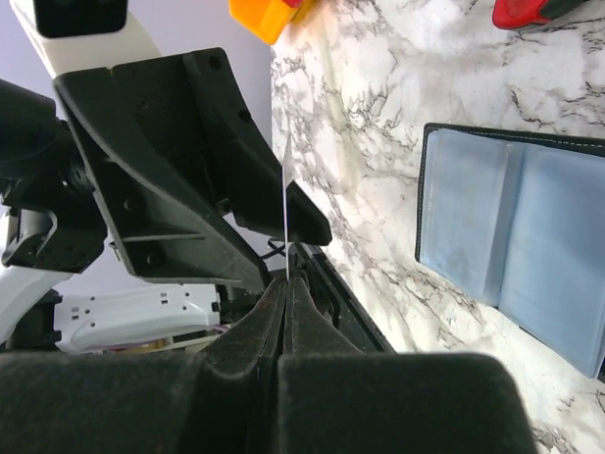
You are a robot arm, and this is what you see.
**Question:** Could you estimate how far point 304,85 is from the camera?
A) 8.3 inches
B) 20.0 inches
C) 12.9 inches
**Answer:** B)

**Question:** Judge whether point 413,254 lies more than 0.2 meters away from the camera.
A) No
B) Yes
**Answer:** B)

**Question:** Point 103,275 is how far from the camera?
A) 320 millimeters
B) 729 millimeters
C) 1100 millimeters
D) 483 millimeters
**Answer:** B)

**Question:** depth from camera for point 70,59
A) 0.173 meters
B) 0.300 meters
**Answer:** A)

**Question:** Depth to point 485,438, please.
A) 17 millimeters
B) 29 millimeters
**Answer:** B)

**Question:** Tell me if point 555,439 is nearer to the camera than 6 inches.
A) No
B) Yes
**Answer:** A)

